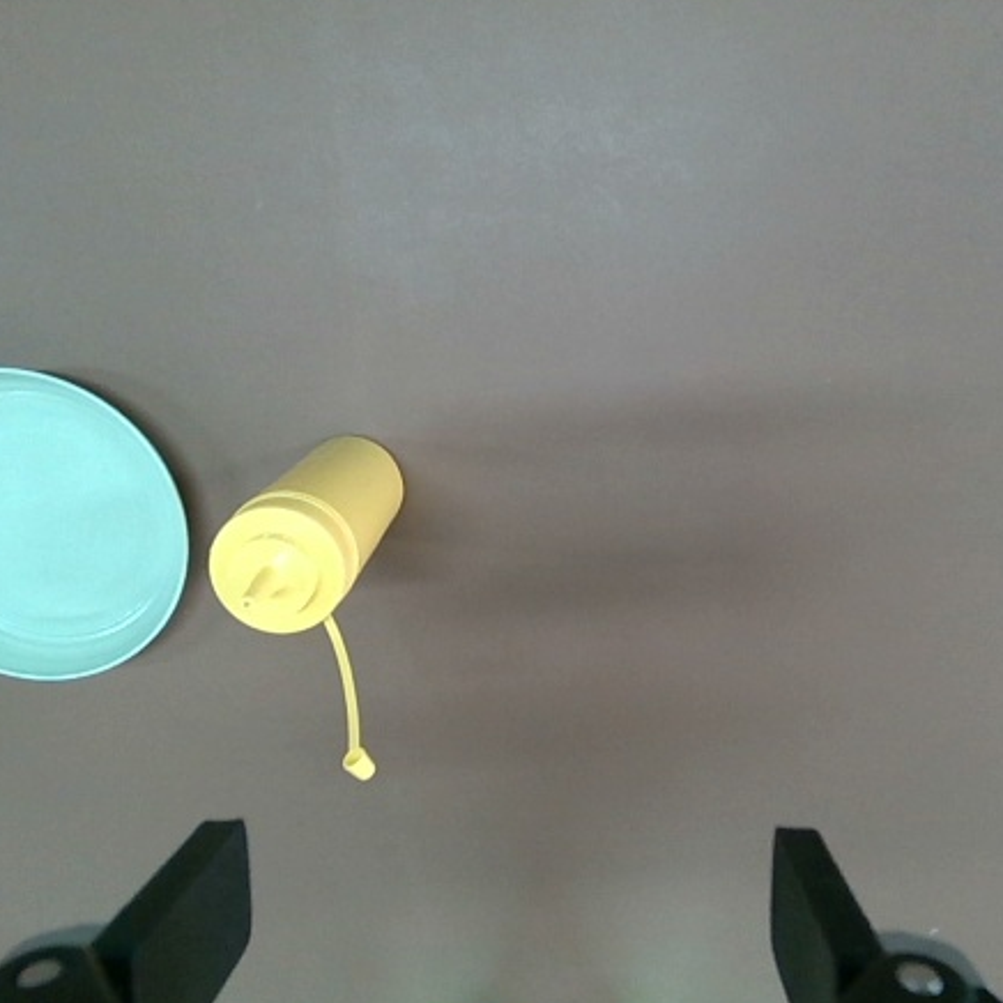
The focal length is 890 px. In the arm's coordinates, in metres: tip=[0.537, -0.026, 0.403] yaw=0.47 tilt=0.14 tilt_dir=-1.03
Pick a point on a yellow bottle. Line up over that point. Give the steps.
Yellow bottle: at (304, 562)
Where the gripper would land: (547, 454)
Offset right in the image ≈ -0.106 m
Offset up in the image ≈ -0.017 m
Image right, in the arm's axes = (cos(yaw), sin(yaw)) = (cos(0.47), sin(0.47)) = (0.892, 0.453)
Image up, in the arm's axes = (-sin(yaw), cos(yaw)) = (-0.453, 0.892)
Move = offset right × image right + offset up × image up = -0.106 × (0.892, 0.453) + (-0.017) × (-0.453, 0.892) = (-0.087, -0.063) m
Goal = tip + move = (0.537, -0.026) + (-0.087, -0.063) = (0.450, -0.089) m
Distance to move = √((-0.087)² + (-0.063)²) = 0.107 m
Lined up already (within 0.02 m)? 0.107 ≥ 0.02, so no
